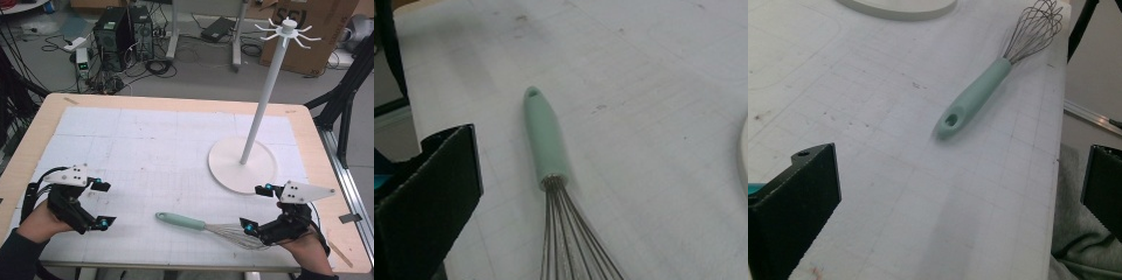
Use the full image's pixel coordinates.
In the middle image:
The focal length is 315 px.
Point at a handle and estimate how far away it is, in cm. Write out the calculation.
Location: (543, 139)
Edges: (527, 137), (559, 130)
Apparent size = √((559 − 527)² + (137 − 130)²) = 33 px
Real size ≈ 2.7 cm
Depth = focal length × real size / apparent size = 315 × 2.7 / 33 = 25.8 cm
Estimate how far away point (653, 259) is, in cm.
18.9
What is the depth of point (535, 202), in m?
0.228
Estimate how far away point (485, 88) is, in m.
0.339
